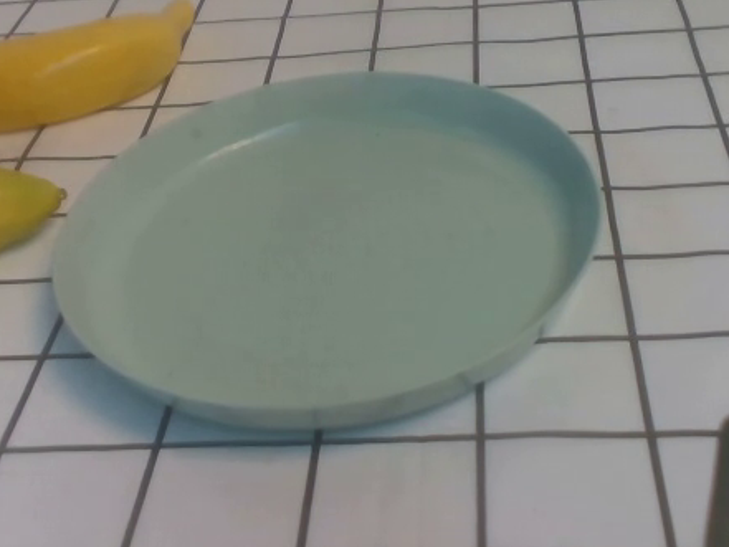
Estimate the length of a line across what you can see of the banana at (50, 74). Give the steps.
True size ≈ 3.9 cm
Opposite edges: (43, 34), (59, 122)
Apparent size = sqrt((59 - 43)^2 + (122 - 34)^2) = 89 px
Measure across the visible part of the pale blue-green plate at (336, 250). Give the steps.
True size ≈ 18.8 cm
Opposite edges: (54, 286), (599, 218)
Apparent size = sqrt((599 - 54)^2 + (286 - 218)^2) = 549 px
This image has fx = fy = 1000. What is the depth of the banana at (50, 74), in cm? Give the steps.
Depth = focal length * true size / apparent size = 1000 * 3.9 / 89 = 43.8 cm
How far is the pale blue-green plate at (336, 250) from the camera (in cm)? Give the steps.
Depth = focal length * true size / apparent size = 1000 * 18.8 / 549 = 34.2 cm
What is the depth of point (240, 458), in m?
0.300
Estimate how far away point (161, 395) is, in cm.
30.4
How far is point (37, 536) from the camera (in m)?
0.286
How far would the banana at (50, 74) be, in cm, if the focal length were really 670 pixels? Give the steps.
Depth = focal length * true size / apparent size = 670 * 3.9 / 89 = 29.4 cm
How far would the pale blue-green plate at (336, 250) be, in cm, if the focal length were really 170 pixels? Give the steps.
Depth = focal length * true size / apparent size = 170 * 18.8 / 549 = 5.8 cm
